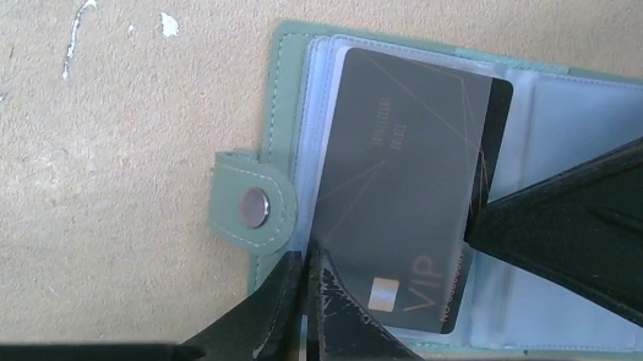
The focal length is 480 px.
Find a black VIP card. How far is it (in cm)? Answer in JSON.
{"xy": [418, 127], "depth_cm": 15.0}
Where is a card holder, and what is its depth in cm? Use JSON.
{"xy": [491, 315], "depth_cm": 16.7}
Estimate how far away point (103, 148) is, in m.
0.14
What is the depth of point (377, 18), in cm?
15.4
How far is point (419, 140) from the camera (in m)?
0.15
